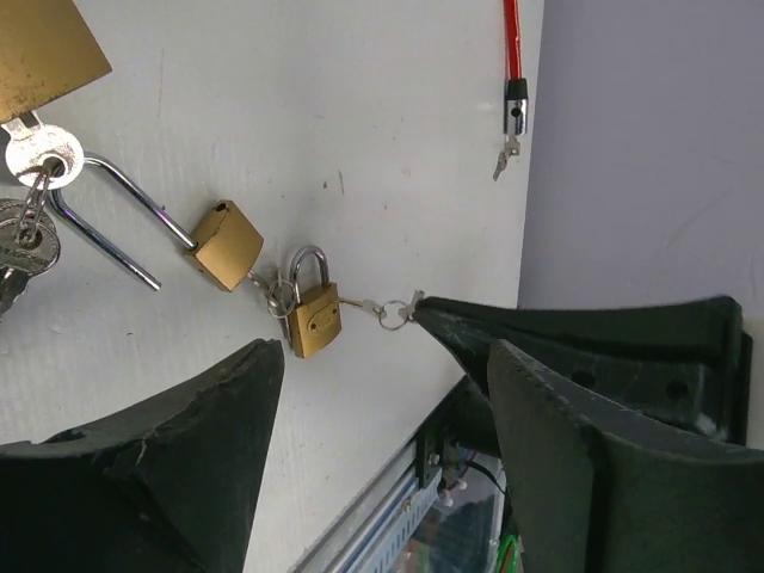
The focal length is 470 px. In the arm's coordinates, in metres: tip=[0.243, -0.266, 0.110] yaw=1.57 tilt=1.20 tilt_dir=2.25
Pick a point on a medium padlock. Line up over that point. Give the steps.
Medium padlock: pixel (314, 319)
Where the gripper would land: (180, 309)
Gap right in the image ~ 0.073 m
Gap up in the image ~ -0.023 m
Image right, in the arm's axes = (cos(yaw), sin(yaw)) = (cos(1.57), sin(1.57)) = (0.001, 1.000)
Image up, in the arm's axes = (-sin(yaw), cos(yaw)) = (-1.000, 0.001)
Move = gap right * image right + gap up * image up = 0.073 * (0.001, 1.000) + (-0.023) * (-1.000, 0.001) = (0.023, 0.073) m
Target = tip + move = (0.243, -0.266) + (0.023, 0.073) = (0.266, -0.193) m
Length of the move = sqrt(0.023**2 + 0.073**2) = 0.077 m
Lined up already (within 0.02 m)? 0.077 >= 0.02, so no
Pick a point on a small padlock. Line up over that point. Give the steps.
Small padlock: pixel (229, 245)
Where the gripper would land: (180, 309)
Gap right in the image ~ 0.017 m
Gap up in the image ~ 0.025 m
Image right, in the arm's axes = (cos(yaw), sin(yaw)) = (cos(1.57), sin(1.57)) = (0.001, 1.000)
Image up, in the arm's axes = (-sin(yaw), cos(yaw)) = (-1.000, 0.001)
Move = gap right * image right + gap up * image up = 0.017 * (0.001, 1.000) + 0.025 * (-1.000, 0.001) = (-0.025, 0.017) m
Target = tip + move = (0.243, -0.266) + (-0.025, 0.017) = (0.218, -0.249) m
Length of the move = sqrt((-0.025)**2 + 0.017**2) = 0.030 m
Lined up already (within 0.02 m)? 0.030 >= 0.02, so no
